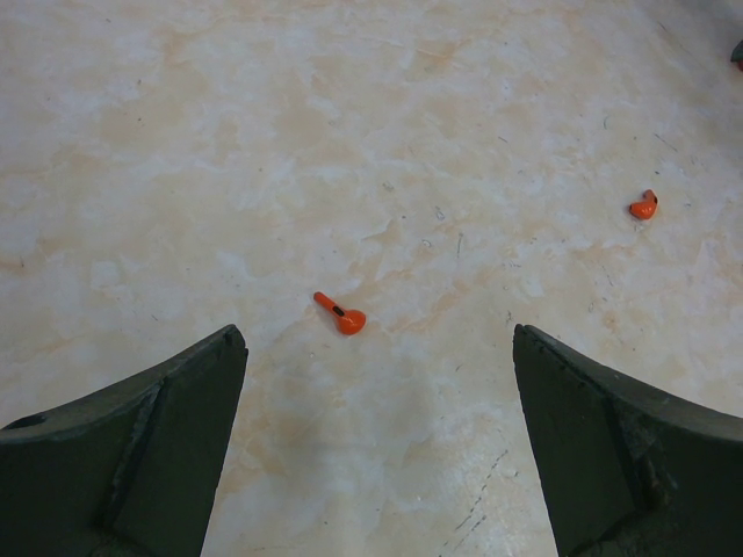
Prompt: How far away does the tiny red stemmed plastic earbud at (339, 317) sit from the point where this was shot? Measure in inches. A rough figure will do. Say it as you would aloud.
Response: Ten inches

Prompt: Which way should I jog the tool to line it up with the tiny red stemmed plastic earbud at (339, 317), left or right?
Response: Left

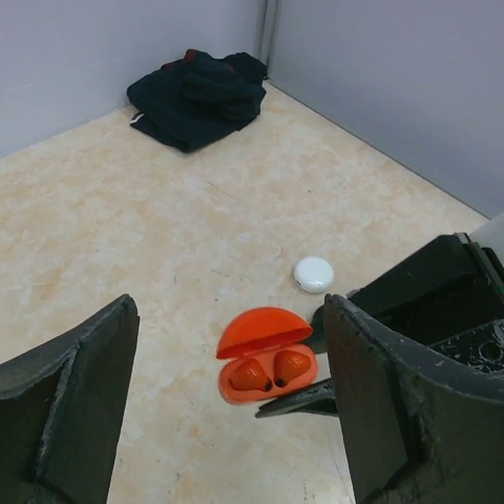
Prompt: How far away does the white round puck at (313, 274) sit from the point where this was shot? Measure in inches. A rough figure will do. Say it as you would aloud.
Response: Twenty inches

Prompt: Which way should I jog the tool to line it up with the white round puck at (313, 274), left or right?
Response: Right

